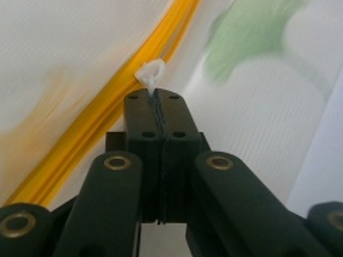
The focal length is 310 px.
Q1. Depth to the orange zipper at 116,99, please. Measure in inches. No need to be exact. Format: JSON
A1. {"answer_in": 5}

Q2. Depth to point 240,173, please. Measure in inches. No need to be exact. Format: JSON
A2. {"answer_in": 3}

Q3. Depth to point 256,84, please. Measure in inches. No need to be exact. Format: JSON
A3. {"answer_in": 5}

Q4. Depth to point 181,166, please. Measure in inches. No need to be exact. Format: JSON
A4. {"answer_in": 3}

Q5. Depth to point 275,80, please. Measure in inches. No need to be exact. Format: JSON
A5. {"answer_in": 5}

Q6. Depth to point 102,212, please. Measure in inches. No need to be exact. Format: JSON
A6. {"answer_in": 2}

